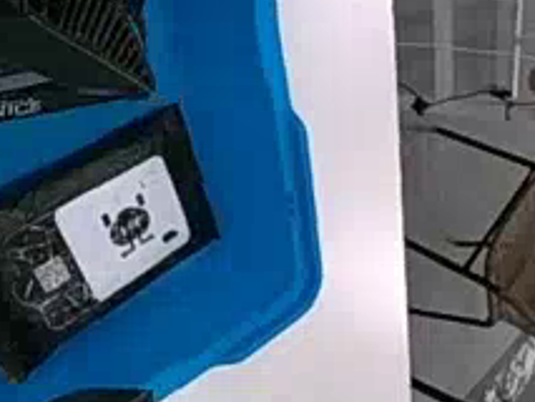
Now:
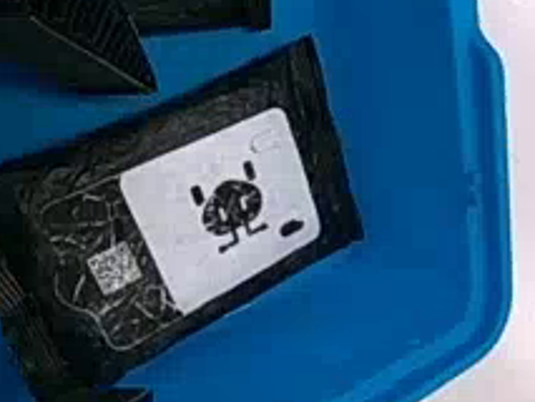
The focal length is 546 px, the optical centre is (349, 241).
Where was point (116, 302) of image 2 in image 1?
[54, 297]
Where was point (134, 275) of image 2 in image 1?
[65, 277]
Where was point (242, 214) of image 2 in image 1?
[136, 230]
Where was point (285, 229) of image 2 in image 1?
[165, 238]
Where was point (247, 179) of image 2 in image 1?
[139, 206]
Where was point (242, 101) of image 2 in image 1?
[133, 153]
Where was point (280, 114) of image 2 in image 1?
[159, 160]
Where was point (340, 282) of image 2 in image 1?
[204, 270]
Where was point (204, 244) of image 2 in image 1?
[112, 253]
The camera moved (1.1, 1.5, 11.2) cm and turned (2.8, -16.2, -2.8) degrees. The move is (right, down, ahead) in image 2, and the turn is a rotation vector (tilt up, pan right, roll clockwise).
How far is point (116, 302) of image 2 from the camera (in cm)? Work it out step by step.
Same point in image 1: (54, 297)
Lens distortion: small
Corrected for the turn = (54, 297) rotated by (-2.8, 16.2, 2.8) degrees = (227, 308)
Shift in x = 227 - 116 = 111 px
Pixels from centre = 227 - 349 = -122 px
Depth = (focal length * move right - pixels from centre * move ahead) / shift = (546 * 1.1 - (-122) * 11.2) / 111 = (600.6 - (-1366.4)) / 111 = 1967 / 111 = 17.7 cm
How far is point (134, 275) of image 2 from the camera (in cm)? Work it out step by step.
Same point in image 1: (65, 277)
Lens distortion: small
Corrected for the turn = (65, 277) rotated by (-2.8, 16.2, 2.8) degrees = (238, 290)
Shift in x = 238 - 134 = 104 px
Pixels from centre = 238 - 349 = -111 px
Depth = (focal length * move right - pixels from centre * move ahead) / shift = (546 * 1.1 - (-111) * 11.2) / 104 = (600.6 - (-1243.2)) / 104 = 1843.8 / 104 = 17.7 cm
